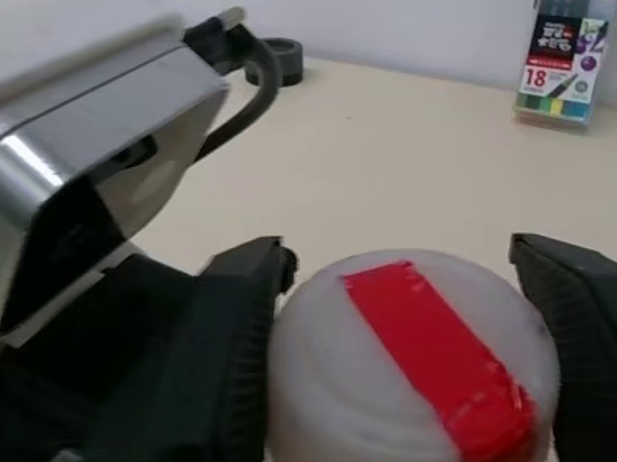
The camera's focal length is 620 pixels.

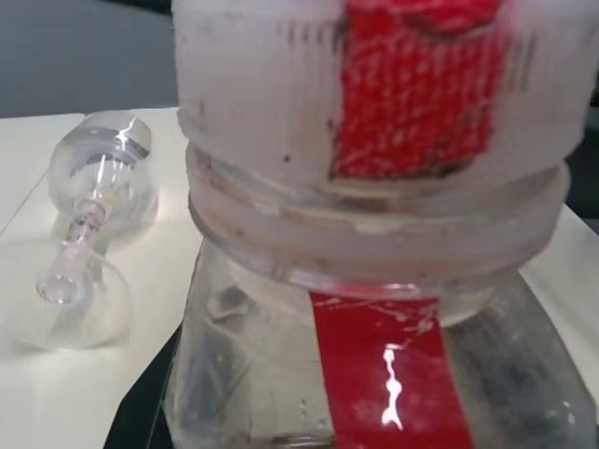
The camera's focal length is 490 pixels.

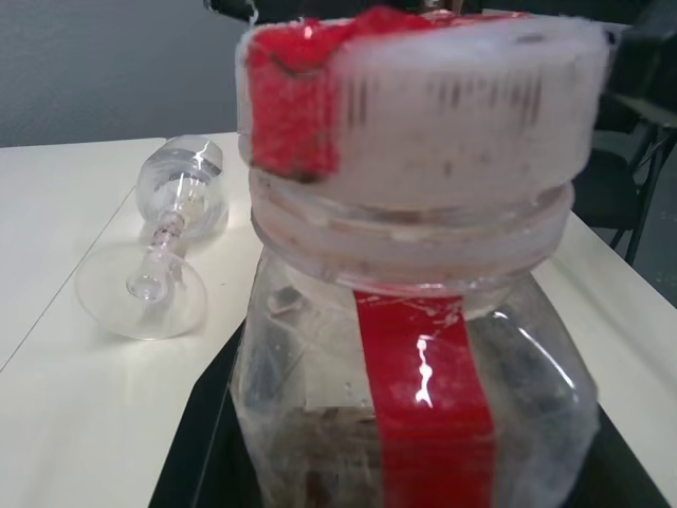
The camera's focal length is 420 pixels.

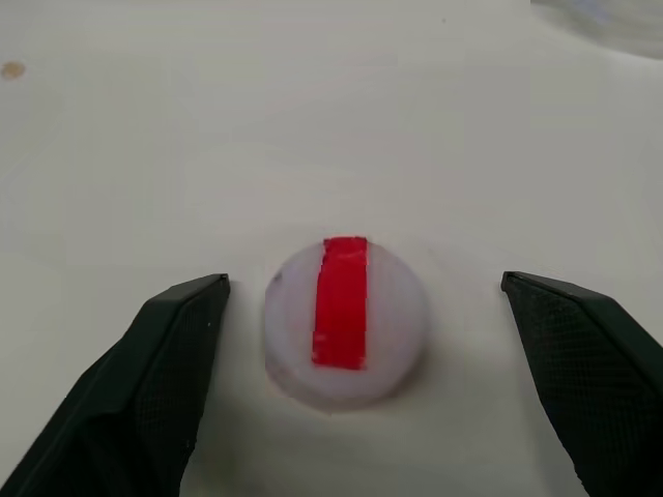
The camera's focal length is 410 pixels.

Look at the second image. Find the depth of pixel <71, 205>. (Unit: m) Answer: Roughly 0.333 m from the viewpoint.
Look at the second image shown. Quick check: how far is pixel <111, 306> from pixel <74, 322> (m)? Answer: Close to 0.020 m.
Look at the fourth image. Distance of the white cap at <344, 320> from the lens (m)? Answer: Its depth is about 0.079 m.
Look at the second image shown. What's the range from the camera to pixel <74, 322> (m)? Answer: About 0.247 m from the camera.
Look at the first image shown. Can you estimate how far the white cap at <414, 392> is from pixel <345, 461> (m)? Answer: Looks like 0.011 m.
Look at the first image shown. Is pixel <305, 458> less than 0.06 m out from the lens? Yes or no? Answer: No
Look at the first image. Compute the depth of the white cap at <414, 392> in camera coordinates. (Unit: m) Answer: The white cap at <414, 392> sits about 0.075 m away.
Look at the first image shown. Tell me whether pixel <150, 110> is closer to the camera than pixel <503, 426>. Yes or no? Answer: No
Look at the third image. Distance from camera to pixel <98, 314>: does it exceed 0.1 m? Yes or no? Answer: Yes
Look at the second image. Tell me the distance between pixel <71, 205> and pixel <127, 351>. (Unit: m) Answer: Estimated: 0.142 m.
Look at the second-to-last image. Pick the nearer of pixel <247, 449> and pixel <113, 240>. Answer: Pixel <247, 449> is nearer the lens.
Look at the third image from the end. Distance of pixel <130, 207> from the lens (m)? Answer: Roughly 0.332 m.
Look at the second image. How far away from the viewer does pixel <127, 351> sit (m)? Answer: It's about 0.235 m away.
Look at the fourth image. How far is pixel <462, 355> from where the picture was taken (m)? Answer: Somewhere near 0.091 m.
